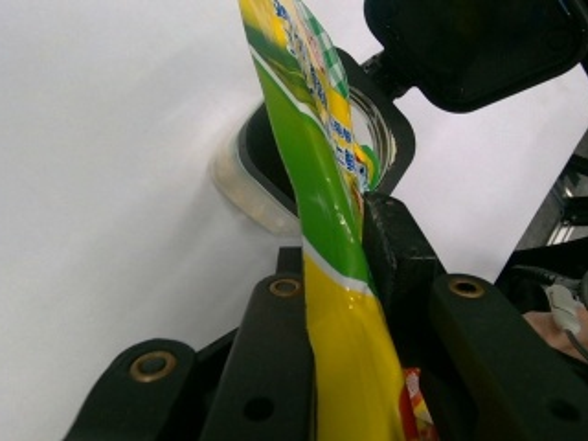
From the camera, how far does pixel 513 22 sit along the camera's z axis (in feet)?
0.477

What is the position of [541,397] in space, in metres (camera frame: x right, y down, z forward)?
(0.032, 0.023, 0.049)

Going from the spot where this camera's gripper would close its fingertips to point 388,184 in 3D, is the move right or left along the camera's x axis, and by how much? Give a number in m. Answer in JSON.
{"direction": "right", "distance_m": 0.032}

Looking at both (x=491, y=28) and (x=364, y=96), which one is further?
(x=364, y=96)

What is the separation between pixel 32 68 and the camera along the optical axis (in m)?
0.208

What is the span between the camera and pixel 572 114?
37.8 centimetres

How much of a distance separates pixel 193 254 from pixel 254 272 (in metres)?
0.039

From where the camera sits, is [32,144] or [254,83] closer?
[32,144]

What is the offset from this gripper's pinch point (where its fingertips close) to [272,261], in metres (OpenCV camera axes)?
(-0.028, 0.024, 0.144)

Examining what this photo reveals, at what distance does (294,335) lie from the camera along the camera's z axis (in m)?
0.065

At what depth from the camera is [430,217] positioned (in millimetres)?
308

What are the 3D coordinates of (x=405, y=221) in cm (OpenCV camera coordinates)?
(2.6, 0.0, 9.3)

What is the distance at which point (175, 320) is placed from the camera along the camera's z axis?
23.1 cm

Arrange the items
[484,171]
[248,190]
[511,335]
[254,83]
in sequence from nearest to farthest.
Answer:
[511,335] < [248,190] < [254,83] < [484,171]

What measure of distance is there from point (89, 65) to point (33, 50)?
2.5 centimetres

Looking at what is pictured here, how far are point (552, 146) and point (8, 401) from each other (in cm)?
44.8

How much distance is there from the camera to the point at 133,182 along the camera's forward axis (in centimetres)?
22.5

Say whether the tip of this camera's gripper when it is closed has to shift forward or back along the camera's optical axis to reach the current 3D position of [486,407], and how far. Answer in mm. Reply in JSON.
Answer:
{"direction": "back", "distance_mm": 57}

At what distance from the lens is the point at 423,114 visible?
1.008 ft

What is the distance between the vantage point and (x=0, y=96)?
20.3 cm

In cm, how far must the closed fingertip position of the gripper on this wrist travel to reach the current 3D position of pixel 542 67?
11.1

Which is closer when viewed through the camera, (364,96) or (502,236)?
(364,96)

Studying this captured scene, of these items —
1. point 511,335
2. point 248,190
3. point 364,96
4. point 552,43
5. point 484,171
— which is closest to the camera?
point 511,335

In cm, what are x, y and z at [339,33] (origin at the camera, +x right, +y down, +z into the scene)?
(3.2, -13.3, 28.2)

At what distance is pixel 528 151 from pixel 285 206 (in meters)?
0.280

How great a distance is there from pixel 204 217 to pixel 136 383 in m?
0.186

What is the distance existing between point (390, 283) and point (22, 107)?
0.698ft
